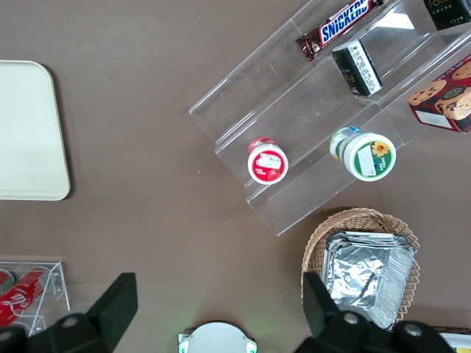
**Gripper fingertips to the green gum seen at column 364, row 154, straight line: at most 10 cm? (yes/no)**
No

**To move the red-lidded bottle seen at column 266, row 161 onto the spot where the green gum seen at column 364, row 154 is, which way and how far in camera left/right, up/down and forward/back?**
10.5 cm right, 0.5 cm up, 6.6 cm back

